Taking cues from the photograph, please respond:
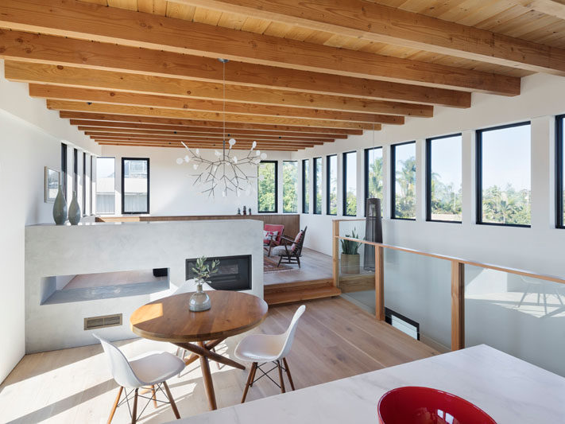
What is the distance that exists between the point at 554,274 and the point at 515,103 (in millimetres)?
2172

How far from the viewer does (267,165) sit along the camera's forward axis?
9.50 meters

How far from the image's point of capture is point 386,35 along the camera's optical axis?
250cm

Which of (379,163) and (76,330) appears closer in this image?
(76,330)

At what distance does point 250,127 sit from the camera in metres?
6.19

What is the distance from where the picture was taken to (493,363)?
3.31 ft

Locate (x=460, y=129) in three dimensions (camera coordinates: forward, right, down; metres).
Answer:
(5.03, 2.70, -1.25)

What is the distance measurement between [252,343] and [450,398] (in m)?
2.25

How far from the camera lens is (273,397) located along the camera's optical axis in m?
0.81

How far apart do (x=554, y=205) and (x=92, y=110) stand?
6.09 meters

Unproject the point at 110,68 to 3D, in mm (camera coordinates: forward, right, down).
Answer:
(3000, -1571, -1308)

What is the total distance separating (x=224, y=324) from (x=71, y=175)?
16.6ft

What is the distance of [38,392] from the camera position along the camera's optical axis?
2824mm

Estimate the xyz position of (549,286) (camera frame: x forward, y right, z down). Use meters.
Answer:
(2.59, 2.08, 0.58)

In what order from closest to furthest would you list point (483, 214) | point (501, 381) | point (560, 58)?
1. point (501, 381)
2. point (560, 58)
3. point (483, 214)

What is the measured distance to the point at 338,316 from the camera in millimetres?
4642

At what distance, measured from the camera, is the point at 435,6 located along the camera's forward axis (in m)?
2.53

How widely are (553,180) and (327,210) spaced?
4882 millimetres

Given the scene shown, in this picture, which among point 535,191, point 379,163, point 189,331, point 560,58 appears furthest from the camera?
point 379,163

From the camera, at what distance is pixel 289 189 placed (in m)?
9.64

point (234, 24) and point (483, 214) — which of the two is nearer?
point (234, 24)

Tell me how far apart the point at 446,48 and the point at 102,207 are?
314 inches

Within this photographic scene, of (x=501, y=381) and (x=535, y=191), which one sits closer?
(x=501, y=381)
